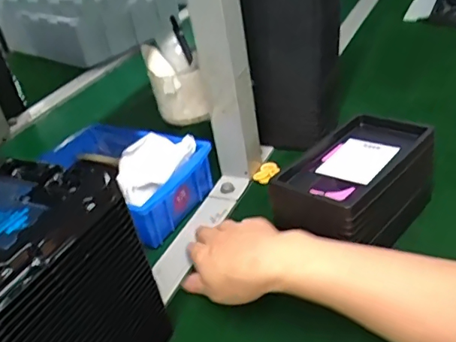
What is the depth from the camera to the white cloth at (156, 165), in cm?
59.4
